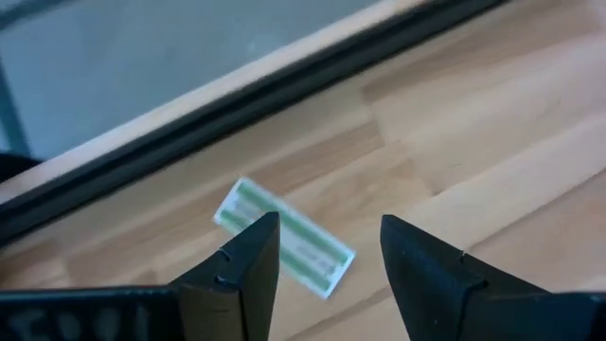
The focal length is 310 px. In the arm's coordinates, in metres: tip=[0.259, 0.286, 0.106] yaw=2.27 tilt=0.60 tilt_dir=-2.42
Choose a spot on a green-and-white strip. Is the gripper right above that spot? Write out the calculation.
Green-and-white strip: pixel (316, 257)
Where the gripper would land: (324, 238)
Error right in the image ≈ -0.006 m
Error up in the image ≈ -0.012 m
Image right, in the arm's axes = (cos(yaw), sin(yaw)) = (cos(2.27), sin(2.27)) = (-0.644, 0.765)
Image up, in the arm's axes = (-sin(yaw), cos(yaw)) = (-0.765, -0.644)
Move = error right · image right + error up · image up = -0.006 · (-0.644, 0.765) + (-0.012) · (-0.765, -0.644) = (0.013, 0.003) m
Goal = tip + move = (0.259, 0.286) + (0.013, 0.003) = (0.272, 0.289) m
Distance to move = √(0.013² + 0.003²) = 0.013 m
Lined up (within 0.02 m)? 0.013 < 0.02, so yes
